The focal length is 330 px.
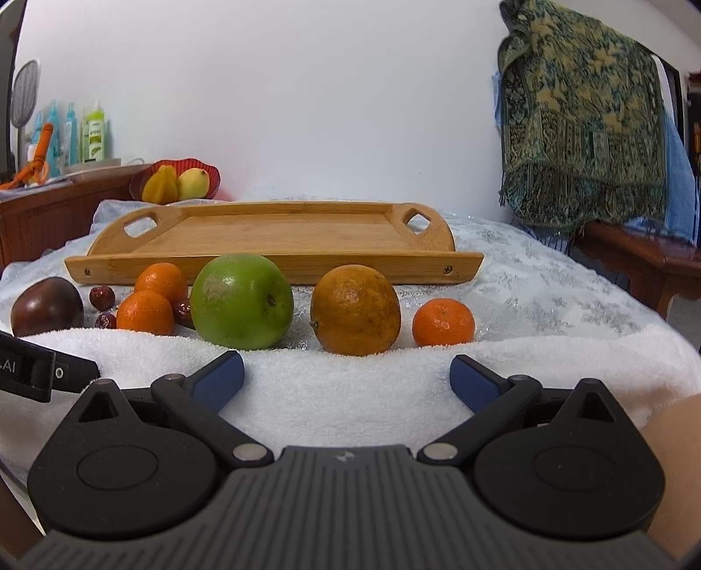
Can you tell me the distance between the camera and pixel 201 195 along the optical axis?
628mm

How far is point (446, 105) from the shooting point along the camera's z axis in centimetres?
70.5

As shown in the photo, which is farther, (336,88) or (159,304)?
(336,88)

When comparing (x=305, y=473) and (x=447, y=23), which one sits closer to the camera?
(x=305, y=473)

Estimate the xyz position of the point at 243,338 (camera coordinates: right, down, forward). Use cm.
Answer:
(-5.3, 3.0, 15.9)

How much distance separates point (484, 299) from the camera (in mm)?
240

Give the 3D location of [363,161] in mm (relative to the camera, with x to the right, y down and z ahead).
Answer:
(41, -290, 766)

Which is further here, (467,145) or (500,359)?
(467,145)

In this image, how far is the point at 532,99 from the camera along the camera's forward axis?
2.030 ft

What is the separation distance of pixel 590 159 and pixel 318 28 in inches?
29.84

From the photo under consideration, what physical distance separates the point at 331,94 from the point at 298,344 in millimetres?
718

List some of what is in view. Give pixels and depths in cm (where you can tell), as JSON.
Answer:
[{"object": "small mandarin", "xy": [443, 322], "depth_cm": 17.3}, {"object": "green apple", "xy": [242, 302], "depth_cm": 15.6}, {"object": "empty bamboo tray", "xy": [292, 230], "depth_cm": 38.2}, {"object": "dark purple-brown fruit", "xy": [46, 307]}, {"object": "towel", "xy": [350, 394], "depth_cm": 13.3}, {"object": "patterned cloth", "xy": [578, 144], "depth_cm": 60.8}]

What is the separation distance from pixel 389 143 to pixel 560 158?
421mm

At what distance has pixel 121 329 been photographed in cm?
15.8

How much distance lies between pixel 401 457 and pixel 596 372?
130mm

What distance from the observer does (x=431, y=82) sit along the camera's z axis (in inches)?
27.03

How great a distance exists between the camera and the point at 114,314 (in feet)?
0.656

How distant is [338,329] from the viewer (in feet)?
0.521
